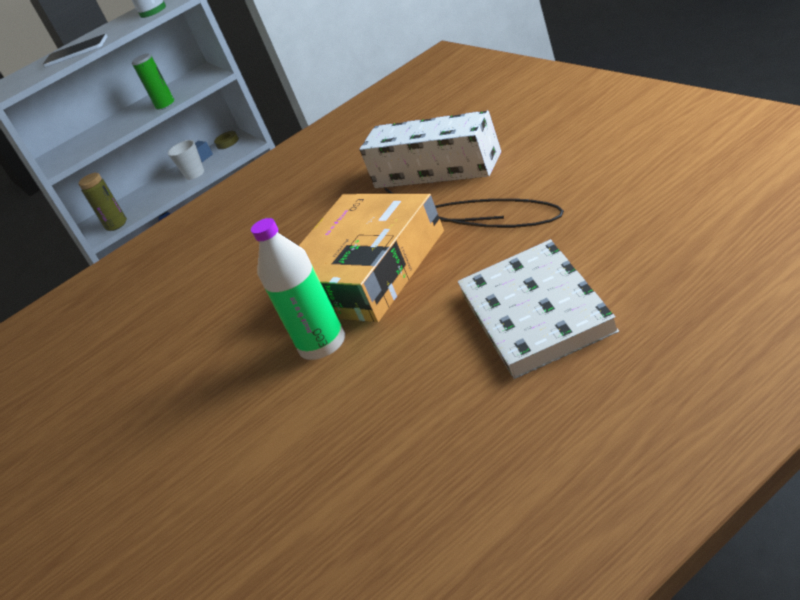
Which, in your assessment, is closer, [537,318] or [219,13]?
[537,318]

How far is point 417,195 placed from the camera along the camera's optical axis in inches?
53.31

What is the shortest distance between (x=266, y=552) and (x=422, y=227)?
20.53 inches

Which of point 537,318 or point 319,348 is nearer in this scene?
point 537,318

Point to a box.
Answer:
(371, 250)

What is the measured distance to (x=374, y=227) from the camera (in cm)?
132.4

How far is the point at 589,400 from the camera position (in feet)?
3.35

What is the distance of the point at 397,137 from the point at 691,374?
26.50 inches

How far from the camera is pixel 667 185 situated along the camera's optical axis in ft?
4.21

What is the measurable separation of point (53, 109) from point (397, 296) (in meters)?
1.51

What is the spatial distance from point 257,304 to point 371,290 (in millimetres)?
231

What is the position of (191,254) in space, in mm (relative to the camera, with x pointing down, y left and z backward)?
(-76, 346, -1588)

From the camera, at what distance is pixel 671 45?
3.19 meters

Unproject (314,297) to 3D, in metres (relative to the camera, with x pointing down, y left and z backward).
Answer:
(-0.003, 0.107, -1.199)

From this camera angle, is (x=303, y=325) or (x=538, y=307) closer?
(x=538, y=307)

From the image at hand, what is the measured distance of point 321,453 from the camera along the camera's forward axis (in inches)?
43.22

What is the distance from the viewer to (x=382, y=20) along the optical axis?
2.52 m

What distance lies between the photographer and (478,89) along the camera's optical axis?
1.72m
